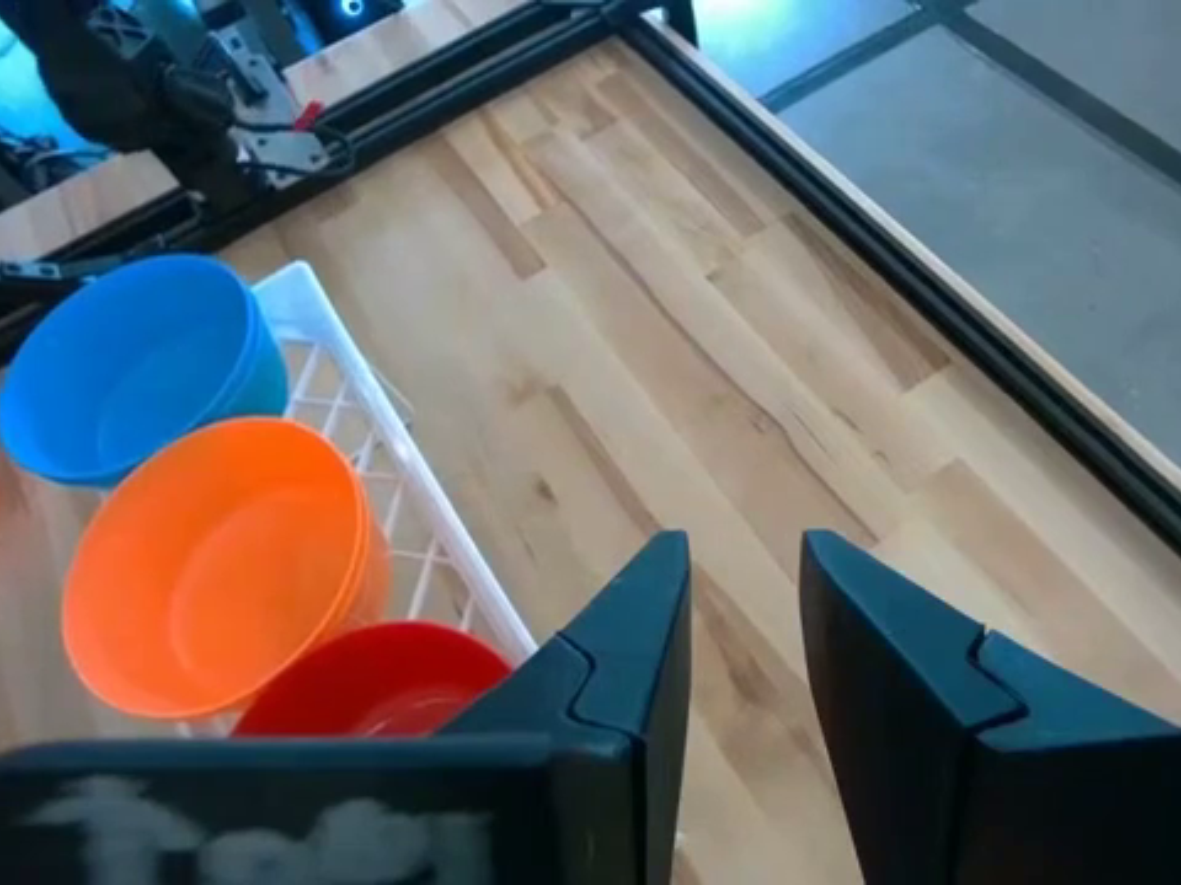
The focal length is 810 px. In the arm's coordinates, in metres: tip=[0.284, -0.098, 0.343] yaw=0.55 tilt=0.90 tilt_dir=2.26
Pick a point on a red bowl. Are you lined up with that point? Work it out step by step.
Red bowl: at (389, 679)
Where the gripper would land if lowered straight down: (828, 812)
Gap right in the picture: about -0.153 m
Gap up in the picture: about 0.032 m
Picture right, in the arm's axes = (cos(yaw), sin(yaw)) = (cos(0.55), sin(0.55)) = (0.853, 0.523)
Picture up, in the arm's axes = (-sin(yaw), cos(yaw)) = (-0.523, 0.853)
Move = gap right * picture right + gap up * picture up = -0.153 * (0.853, 0.523) + 0.032 * (-0.523, 0.853) = (-0.147, -0.053) m
Target = tip + move = (0.284, -0.098) + (-0.147, -0.053) = (0.137, -0.151) m
Distance to move = sqrt((-0.147)^2 + (-0.053)^2) = 0.156 m
Lined up (within 0.02 m)? 0.156 >= 0.02, so no
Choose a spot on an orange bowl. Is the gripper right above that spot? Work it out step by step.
Orange bowl: at (232, 551)
Where the gripper would land if lowered straight down: (828, 812)
Gap right in the picture: about -0.244 m
Gap up in the picture: about 0.092 m
Picture right, in the arm's axes = (cos(yaw), sin(yaw)) = (cos(0.55), sin(0.55)) = (0.853, 0.523)
Picture up, in the arm's axes = (-sin(yaw), cos(yaw)) = (-0.523, 0.853)
Move = gap right * picture right + gap up * picture up = -0.244 * (0.853, 0.523) + 0.092 * (-0.523, 0.853) = (-0.256, -0.049) m
Target = tip + move = (0.284, -0.098) + (-0.256, -0.049) = (0.028, -0.147) m
Distance to move = sqrt((-0.256)^2 + (-0.049)^2) = 0.261 m
Lined up (within 0.02 m)? 0.261 >= 0.02, so no
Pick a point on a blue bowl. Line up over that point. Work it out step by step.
Blue bowl: at (151, 360)
Where the gripper would land if lowered straight down: (828, 812)
Gap right in the picture: about -0.316 m
Gap up in the picture: about 0.197 m
Picture right, in the arm's axes = (cos(yaw), sin(yaw)) = (cos(0.55), sin(0.55)) = (0.853, 0.523)
Picture up, in the arm's axes = (-sin(yaw), cos(yaw)) = (-0.523, 0.853)
Move = gap right * picture right + gap up * picture up = -0.316 * (0.853, 0.523) + 0.197 * (-0.523, 0.853) = (-0.373, 0.003) m
Target = tip + move = (0.284, -0.098) + (-0.373, 0.003) = (-0.089, -0.095) m
Distance to move = sqrt((-0.373)^2 + 0.003^2) = 0.373 m
Lined up to begin with (within 0.02 m)? 0.373 >= 0.02, so no
